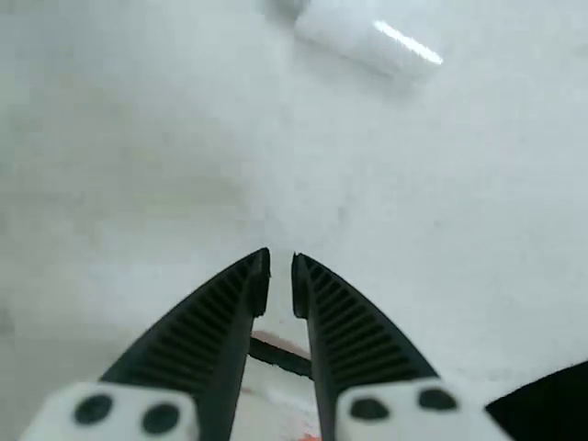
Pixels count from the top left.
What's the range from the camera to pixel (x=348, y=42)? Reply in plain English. From the lens, pixel (x=348, y=42) is about 5.3 inches away.
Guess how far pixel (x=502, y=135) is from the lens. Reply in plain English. The camera is separated from pixel (x=502, y=135) by 5.8 inches.
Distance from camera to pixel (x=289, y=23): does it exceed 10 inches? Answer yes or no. no
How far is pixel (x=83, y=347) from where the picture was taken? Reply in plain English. The camera is separated from pixel (x=83, y=347) by 8.8 inches.
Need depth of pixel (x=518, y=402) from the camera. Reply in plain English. Relative to the camera, pixel (x=518, y=402) sits at a depth of 8.5 inches.
